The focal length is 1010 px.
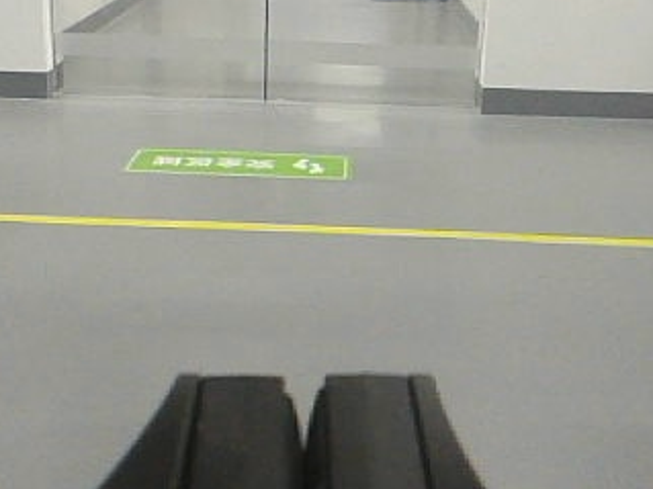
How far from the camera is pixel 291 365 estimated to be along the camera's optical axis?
2.110 metres

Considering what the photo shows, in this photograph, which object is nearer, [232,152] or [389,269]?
[389,269]

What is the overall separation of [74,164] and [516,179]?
1.487 metres

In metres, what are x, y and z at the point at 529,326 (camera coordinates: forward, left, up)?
(2.330, -0.463, -0.184)

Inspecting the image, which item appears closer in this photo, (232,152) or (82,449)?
(82,449)

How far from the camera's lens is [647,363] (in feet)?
7.187

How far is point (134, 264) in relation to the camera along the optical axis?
255.9 cm

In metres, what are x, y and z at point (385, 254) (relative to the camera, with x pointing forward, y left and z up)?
(2.688, -0.160, -0.026)

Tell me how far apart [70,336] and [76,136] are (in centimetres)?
166.4

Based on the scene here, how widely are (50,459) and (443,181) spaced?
1.842 m

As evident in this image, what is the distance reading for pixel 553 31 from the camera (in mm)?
4094

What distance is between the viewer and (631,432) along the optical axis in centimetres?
193.0

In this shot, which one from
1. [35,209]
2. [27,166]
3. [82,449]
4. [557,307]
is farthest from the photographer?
[27,166]

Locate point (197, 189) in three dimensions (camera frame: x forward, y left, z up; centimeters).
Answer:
(313.2, 40.4, 17.4)

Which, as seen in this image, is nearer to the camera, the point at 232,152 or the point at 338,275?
the point at 338,275

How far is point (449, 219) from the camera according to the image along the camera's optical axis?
293.6 centimetres

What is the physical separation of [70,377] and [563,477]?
960 millimetres

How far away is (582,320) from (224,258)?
90.4 cm

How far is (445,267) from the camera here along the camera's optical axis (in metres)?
2.630

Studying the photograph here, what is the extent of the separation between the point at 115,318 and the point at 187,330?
17.7 cm

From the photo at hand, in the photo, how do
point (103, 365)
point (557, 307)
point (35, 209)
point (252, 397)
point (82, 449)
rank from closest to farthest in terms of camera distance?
point (252, 397) < point (82, 449) < point (103, 365) < point (557, 307) < point (35, 209)

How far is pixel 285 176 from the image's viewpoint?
3283 millimetres

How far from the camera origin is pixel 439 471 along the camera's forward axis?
105 mm
